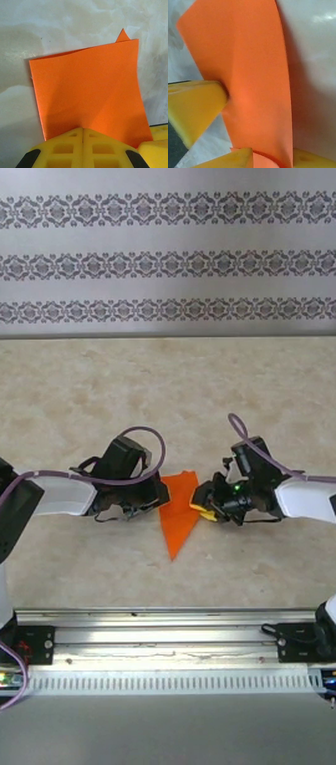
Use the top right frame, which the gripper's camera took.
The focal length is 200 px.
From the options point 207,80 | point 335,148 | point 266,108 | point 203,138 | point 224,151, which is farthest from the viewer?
point 203,138

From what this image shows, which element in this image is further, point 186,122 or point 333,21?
point 186,122

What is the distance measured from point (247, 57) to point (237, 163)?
0.167ft

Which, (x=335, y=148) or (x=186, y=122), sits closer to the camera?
(x=335, y=148)

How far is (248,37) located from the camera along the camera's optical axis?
0.096m

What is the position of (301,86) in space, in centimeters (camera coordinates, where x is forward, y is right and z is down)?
(8.3, 2.1, 0.1)

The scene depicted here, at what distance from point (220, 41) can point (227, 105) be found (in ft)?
0.150

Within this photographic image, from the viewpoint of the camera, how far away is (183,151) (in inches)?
4.70

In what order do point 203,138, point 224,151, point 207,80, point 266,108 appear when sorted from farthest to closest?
point 203,138 > point 224,151 > point 207,80 > point 266,108

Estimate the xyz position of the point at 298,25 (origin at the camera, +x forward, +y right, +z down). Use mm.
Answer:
(72, 17, -22)

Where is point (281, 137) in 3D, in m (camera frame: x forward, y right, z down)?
(0.105, 0.015, 0.028)

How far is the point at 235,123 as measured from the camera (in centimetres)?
14.3

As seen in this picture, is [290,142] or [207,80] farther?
[207,80]

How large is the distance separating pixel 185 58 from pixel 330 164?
0.142 metres

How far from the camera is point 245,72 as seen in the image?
109mm

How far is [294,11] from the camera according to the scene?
71 mm

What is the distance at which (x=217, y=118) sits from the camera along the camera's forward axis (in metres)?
0.174

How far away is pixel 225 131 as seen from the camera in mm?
171

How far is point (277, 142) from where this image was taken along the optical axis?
109mm

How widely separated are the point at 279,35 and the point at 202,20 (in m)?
0.063

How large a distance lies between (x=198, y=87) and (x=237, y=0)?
59 millimetres

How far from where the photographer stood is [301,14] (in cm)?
6.9

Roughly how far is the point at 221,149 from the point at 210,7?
0.136m
